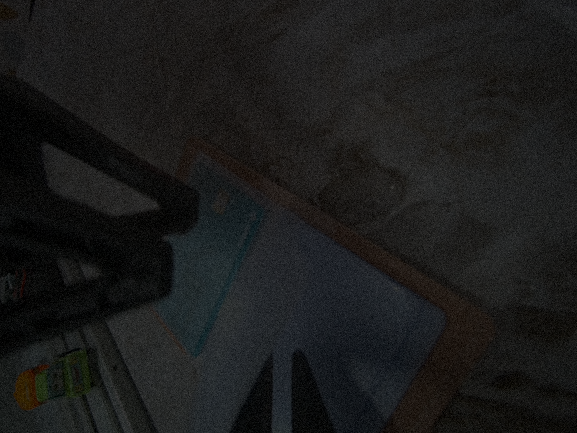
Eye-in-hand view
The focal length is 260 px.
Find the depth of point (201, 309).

The depth is 5.3 inches.

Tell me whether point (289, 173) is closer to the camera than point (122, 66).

yes

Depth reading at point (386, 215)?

4.0 inches, roughly.

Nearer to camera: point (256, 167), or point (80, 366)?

That's point (256, 167).

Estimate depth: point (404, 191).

It's 3.9 inches away.

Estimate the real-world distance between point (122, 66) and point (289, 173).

It's about 7.6 inches.

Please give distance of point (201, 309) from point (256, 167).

~2.9 inches

